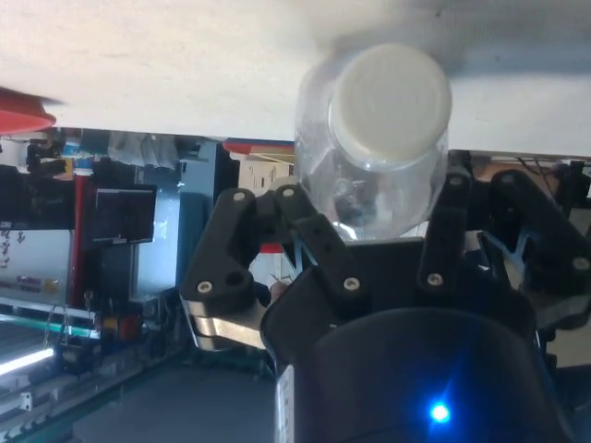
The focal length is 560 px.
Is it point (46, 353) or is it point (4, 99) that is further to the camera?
point (46, 353)

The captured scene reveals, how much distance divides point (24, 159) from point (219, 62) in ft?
7.299

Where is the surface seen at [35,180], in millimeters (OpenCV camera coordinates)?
(-1087, -212, 2354)

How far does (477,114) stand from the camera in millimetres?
360

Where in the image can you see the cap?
(390, 98)

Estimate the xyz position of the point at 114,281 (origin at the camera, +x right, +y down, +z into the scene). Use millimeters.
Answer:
(-1742, 481, 5370)

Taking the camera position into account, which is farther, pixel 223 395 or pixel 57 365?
pixel 223 395

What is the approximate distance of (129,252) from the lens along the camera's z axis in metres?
5.555

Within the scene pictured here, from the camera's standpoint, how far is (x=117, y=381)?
3.816 m

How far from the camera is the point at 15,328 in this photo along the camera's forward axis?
446.5 centimetres

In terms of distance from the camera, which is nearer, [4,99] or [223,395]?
[4,99]

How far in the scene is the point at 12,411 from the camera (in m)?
3.282

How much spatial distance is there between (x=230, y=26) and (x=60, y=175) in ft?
8.233

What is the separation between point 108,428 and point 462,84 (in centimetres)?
369.4

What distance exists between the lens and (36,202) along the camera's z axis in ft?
7.854

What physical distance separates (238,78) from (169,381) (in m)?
4.292

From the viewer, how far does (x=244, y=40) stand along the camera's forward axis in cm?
21.8

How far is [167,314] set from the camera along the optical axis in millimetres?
4562
